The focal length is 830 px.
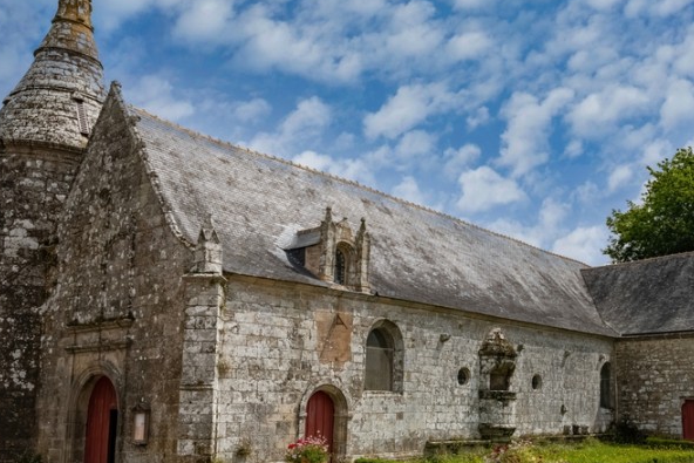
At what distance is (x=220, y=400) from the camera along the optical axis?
15.8 metres

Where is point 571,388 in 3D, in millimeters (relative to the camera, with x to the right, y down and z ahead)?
(6864, 4806, 25141)

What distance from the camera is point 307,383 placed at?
17465 mm

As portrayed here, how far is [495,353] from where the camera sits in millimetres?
21410

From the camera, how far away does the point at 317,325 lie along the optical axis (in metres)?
17.9

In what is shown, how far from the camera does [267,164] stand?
2172cm

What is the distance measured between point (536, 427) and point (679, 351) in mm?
6095

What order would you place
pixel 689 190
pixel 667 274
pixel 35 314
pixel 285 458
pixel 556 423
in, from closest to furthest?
pixel 285 458 < pixel 35 314 < pixel 556 423 < pixel 667 274 < pixel 689 190

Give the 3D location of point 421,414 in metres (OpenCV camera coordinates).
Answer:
(1.80, 4.37, 20.02)

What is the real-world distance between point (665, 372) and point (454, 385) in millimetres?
9169

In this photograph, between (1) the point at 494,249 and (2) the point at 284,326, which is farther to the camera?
(1) the point at 494,249

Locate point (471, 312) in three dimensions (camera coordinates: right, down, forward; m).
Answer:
(3.26, 2.11, 21.56)

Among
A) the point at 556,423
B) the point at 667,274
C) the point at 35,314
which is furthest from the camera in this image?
the point at 667,274

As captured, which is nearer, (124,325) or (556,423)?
(124,325)

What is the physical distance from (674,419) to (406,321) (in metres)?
11.4

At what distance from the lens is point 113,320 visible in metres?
17.7

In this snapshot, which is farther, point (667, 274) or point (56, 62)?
point (667, 274)

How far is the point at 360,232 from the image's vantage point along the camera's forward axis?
1902cm

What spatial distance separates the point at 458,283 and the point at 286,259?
21.4ft

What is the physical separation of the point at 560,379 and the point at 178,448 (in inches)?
521

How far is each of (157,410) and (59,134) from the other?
770 cm

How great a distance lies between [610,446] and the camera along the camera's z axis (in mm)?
24889

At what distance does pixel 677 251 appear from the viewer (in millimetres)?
35239
